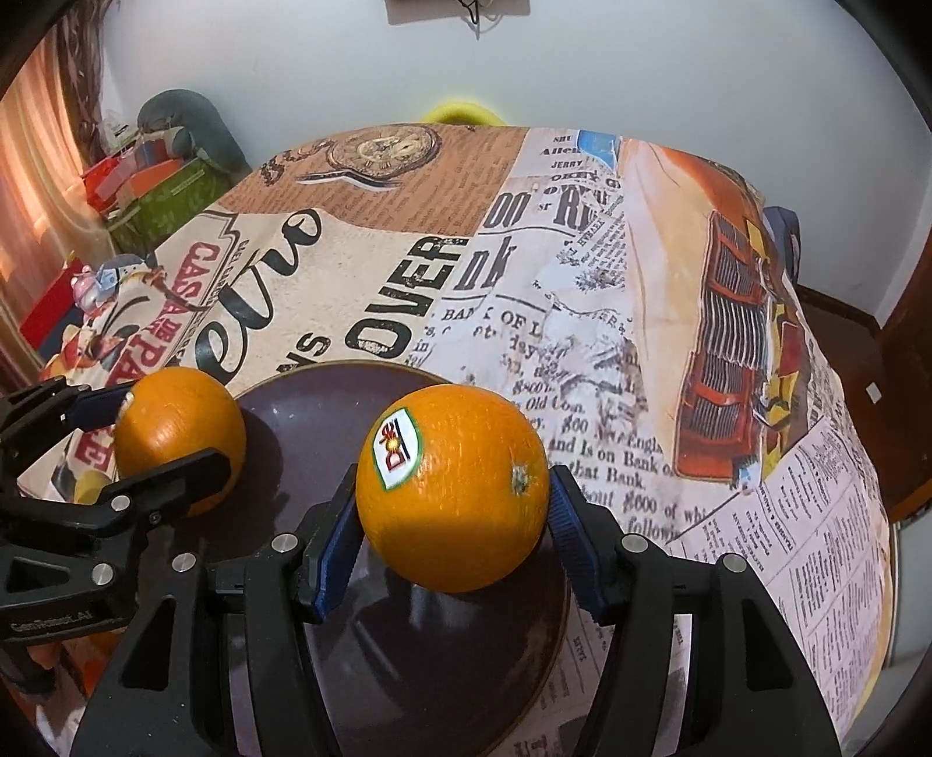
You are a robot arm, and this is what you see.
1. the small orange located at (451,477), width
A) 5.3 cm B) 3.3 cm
A
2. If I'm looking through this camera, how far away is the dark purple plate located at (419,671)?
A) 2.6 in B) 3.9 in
B
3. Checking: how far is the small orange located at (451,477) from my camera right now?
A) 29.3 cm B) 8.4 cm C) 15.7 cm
B
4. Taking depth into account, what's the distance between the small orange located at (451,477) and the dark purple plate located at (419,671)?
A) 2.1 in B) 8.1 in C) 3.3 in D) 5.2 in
C
